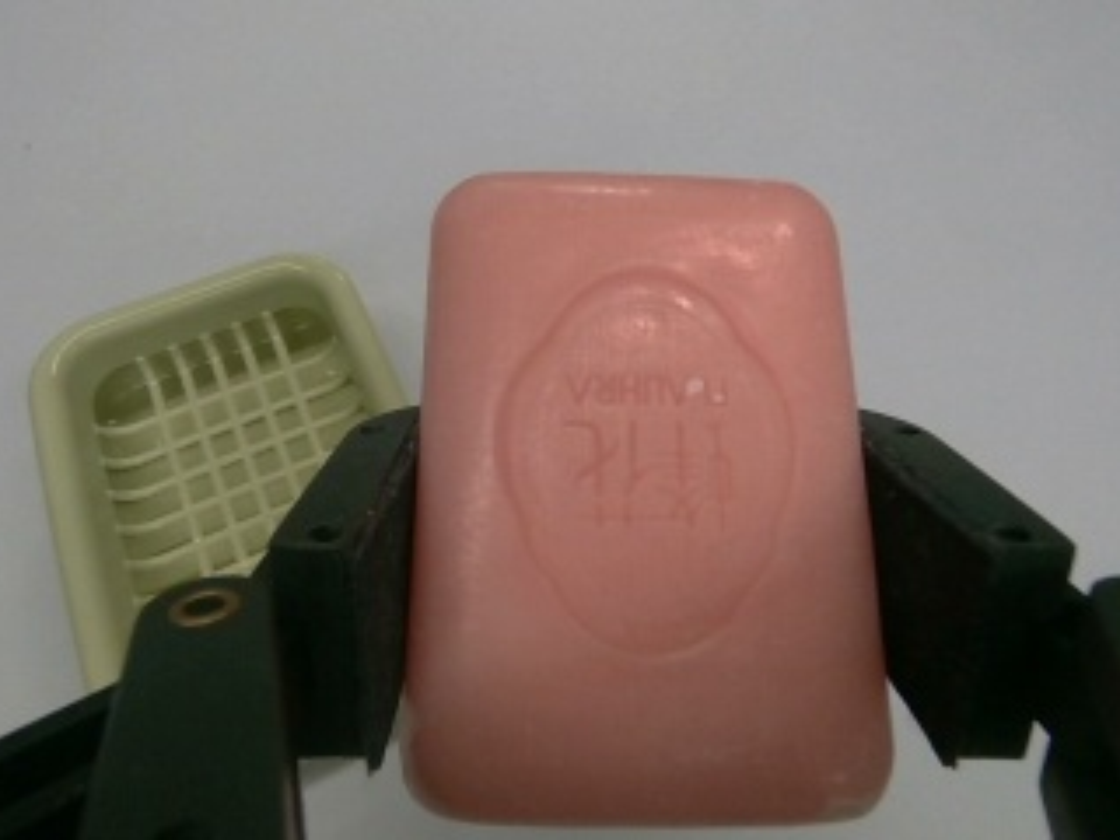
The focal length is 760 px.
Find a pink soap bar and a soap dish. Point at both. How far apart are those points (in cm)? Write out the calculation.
Pink soap bar: pixel (645, 670), depth ≈ 7.3 cm
Soap dish: pixel (201, 390), depth ≈ 20.8 cm
Offset in the image plane ≈ 11.0 cm
Depth offset = 20.8 − 7.3 = 13.5 cm
Distance = √(offset in the image plane² + depth offset²) = √(11.0² + 13.5²) = 17.4 cm
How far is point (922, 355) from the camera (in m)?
0.239
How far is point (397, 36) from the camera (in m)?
0.295
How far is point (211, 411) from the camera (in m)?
0.205
